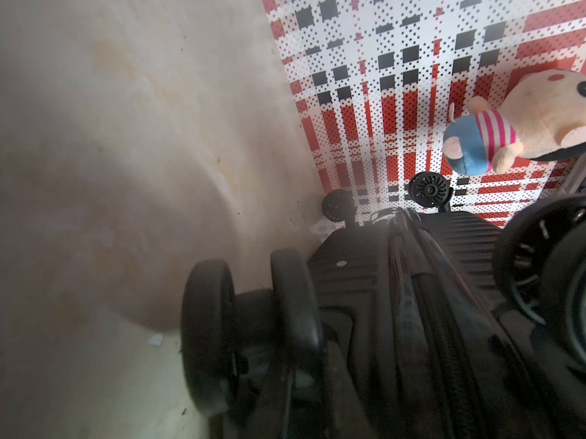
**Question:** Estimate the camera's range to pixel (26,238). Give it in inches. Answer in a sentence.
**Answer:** From where the picture was taken, pixel (26,238) is about 2.8 inches away.

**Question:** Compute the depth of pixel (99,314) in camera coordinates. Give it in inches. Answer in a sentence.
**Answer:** From where the picture was taken, pixel (99,314) is about 3.5 inches away.

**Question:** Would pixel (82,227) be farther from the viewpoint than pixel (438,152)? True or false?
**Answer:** false

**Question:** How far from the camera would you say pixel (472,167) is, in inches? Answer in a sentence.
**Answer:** The range from the camera to pixel (472,167) is 12.9 inches.

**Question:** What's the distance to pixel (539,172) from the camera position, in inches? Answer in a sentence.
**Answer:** Pixel (539,172) appears at a camera distance of 17.2 inches.

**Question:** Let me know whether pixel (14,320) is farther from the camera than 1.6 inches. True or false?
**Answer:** true

